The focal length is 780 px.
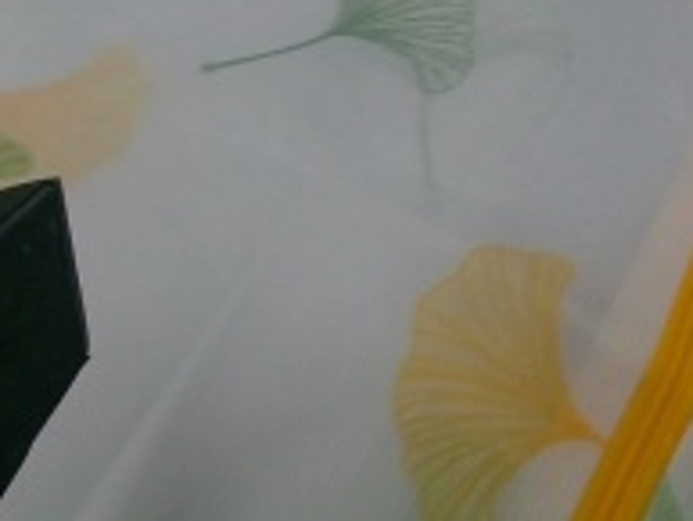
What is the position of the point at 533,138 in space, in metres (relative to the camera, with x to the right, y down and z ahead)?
(0.040, -0.026, 0.164)

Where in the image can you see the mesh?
(421, 382)

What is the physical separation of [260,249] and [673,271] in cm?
8.1

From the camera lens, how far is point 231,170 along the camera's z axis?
0.157m

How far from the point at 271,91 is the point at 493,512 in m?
0.095

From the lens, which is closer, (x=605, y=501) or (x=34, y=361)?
(x=34, y=361)

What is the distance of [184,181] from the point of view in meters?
0.156

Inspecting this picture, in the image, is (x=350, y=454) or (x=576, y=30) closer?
(x=350, y=454)

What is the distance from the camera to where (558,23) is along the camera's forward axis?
17.8cm

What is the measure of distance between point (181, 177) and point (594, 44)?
0.098 meters

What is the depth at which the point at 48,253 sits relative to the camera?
0.089 m

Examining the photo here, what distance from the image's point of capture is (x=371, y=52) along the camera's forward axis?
0.172 meters

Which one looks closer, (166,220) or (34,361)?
(34,361)

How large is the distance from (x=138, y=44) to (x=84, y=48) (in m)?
0.011

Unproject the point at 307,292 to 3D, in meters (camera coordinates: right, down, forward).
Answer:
(-0.007, 0.006, 0.147)

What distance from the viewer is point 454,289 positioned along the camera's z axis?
148mm

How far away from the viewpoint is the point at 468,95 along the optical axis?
0.169 m

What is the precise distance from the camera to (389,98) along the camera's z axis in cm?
16.7
